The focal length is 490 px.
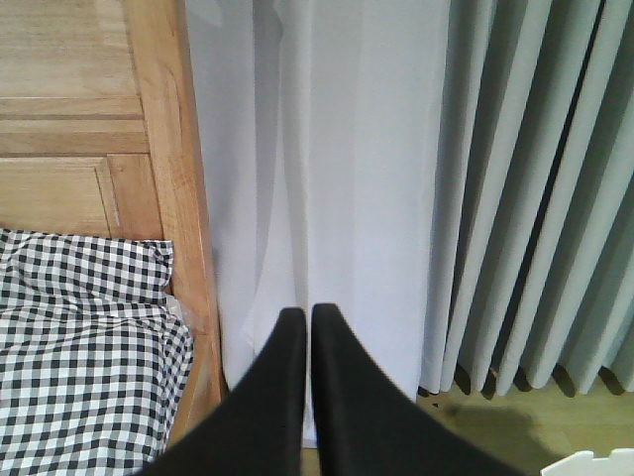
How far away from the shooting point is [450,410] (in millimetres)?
1260

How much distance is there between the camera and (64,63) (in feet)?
2.220

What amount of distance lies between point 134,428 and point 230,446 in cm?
59.9

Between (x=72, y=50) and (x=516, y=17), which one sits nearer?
(x=72, y=50)

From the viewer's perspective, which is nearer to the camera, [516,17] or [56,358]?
[56,358]

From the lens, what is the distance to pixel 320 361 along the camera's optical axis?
0.095 metres

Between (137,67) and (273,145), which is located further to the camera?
(273,145)

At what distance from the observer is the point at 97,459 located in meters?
0.549

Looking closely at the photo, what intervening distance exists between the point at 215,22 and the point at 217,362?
0.613 meters

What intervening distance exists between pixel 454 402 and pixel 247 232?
2.493ft

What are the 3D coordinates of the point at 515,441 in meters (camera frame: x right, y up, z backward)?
(0.499, -0.534, -1.184)

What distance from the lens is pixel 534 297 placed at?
1.105 m

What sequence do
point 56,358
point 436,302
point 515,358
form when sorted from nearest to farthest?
1. point 56,358
2. point 436,302
3. point 515,358

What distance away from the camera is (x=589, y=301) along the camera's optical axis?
1.194m

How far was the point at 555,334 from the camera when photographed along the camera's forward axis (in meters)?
1.188

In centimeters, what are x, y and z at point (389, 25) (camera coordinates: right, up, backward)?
(12.9, 29.9, -76.7)

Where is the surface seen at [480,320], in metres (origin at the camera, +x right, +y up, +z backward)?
(0.421, -0.249, -1.194)

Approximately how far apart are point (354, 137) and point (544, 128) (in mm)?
378

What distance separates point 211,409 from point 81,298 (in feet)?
1.172

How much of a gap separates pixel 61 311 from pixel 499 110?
80.1cm

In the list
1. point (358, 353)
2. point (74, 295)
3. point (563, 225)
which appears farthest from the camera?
point (563, 225)

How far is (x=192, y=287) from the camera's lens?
2.763ft

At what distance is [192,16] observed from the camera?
763mm
